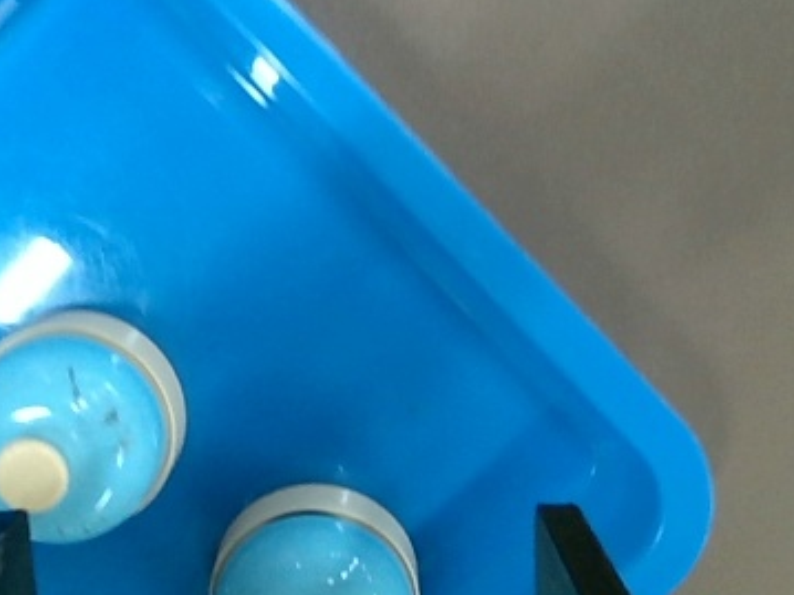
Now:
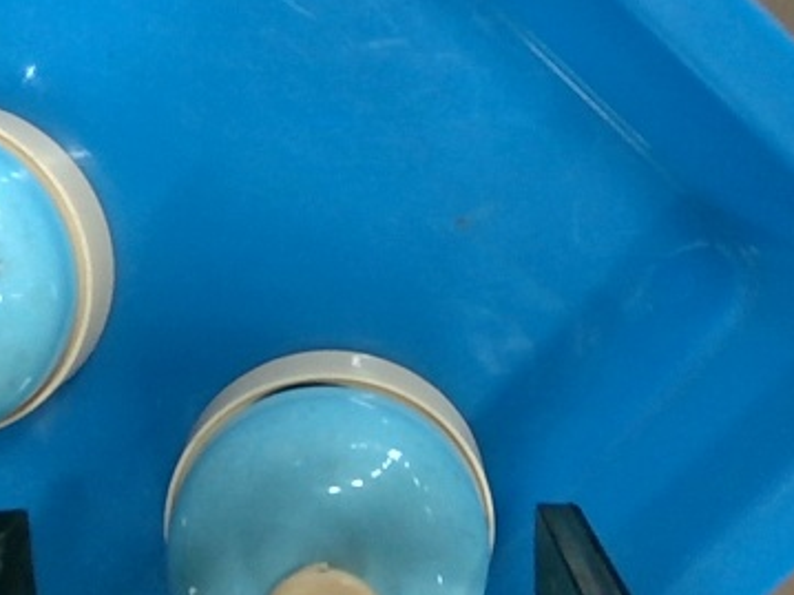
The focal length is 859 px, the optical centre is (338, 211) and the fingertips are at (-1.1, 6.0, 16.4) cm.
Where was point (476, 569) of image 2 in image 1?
out of view
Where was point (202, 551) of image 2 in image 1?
out of view
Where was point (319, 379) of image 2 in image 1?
[316, 509]
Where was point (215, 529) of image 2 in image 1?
out of view
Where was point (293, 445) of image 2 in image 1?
[295, 553]
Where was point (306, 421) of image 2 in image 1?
[304, 538]
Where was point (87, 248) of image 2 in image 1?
[174, 420]
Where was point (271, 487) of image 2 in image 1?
[281, 579]
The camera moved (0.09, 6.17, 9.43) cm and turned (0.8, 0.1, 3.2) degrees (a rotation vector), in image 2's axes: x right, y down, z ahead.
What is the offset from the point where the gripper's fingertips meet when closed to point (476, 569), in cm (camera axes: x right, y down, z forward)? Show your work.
Same point in image 1: out of view, so can't triangulate
Depth by eye ≈ 15.2 cm
Right of the camera = (x - centre x) * depth / focal length = (476 - 338) * 15.2 / 859 = 2.4 cm
Down from the camera = (y - centre y) * depth / focal length = (569 - 211) * 15.2 / 859 = 6.3 cm
From the fingertips = (right, down, depth) - fingertips = (2.4, 6.3, 15.2) - (-1.1, 6.0, 16.4) = (3.5, 0.3, -1.2) cm
If I closed now, would that point be between the fingertips? maybe
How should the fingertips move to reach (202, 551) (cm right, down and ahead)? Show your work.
Same point in image 1: out of view, so can't triangulate
Depth by eye ≈ 14.9 cm
Right of the camera = (x - centre x) * depth / focal length = (202 - 338) * 14.9 / 859 = -2.4 cm
Down from the camera = (y - centre y) * depth / focal length = (551 - 211) * 14.9 / 859 = 5.9 cm
From the fingertips = (right, down, depth) - fingertips = (-2.4, 5.9, 14.9) - (-1.1, 6.0, 16.4) = (-1.3, -0.1, -1.5) cm
If I closed now, would that point be between the fingertips? yes
